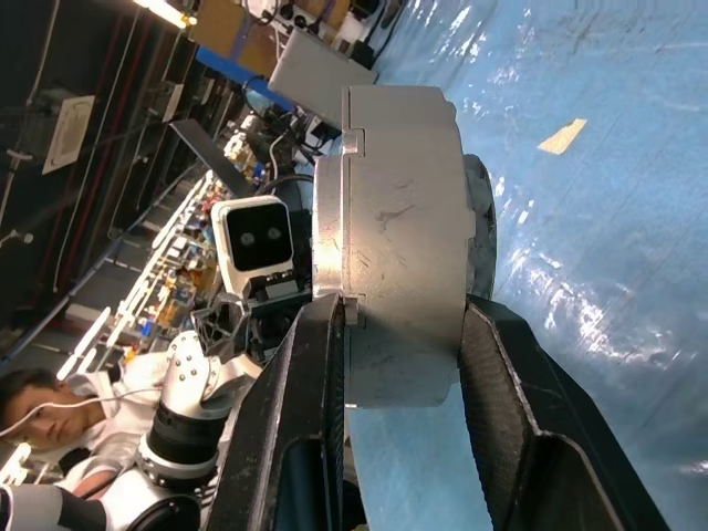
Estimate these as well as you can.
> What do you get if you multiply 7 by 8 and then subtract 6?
Multiplying 7 by 8 and subtracting 6 gives 50.
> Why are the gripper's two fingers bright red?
They aren't red; the gripper's fingers are black.
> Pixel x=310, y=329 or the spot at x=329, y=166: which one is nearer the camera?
Pixel x=310, y=329.
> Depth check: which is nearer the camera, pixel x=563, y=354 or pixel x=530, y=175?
Pixel x=563, y=354.
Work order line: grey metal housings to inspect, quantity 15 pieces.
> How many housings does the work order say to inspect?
The work order says to inspect 15 pieces.
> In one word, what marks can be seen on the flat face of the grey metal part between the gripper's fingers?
Scratches
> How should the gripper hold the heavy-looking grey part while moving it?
Firmly, keeping it level and steady.
